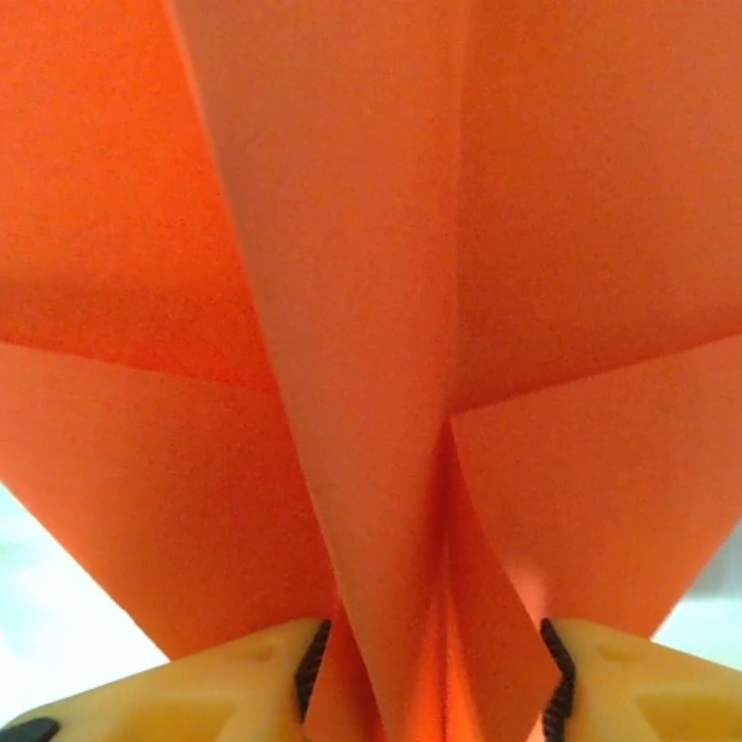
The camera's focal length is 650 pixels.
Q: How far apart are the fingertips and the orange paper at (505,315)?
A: 5.0 centimeters
